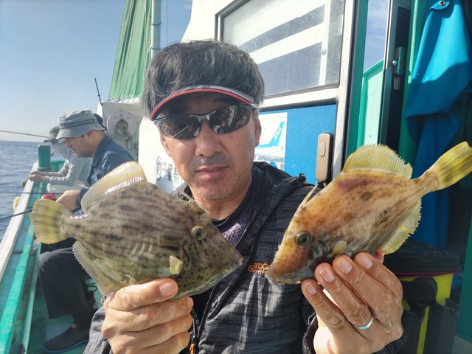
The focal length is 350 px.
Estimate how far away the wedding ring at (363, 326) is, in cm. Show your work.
Edge pixels: (354, 328), (374, 318)
Physical size ≈ 2.1 cm
Size in pixels = √((374 − 354)² + (328 − 318)²) = 22 px
Distance from the camera = focal length × physical size / size in pixels = 350 × 2.1 / 22 = 33.4 cm
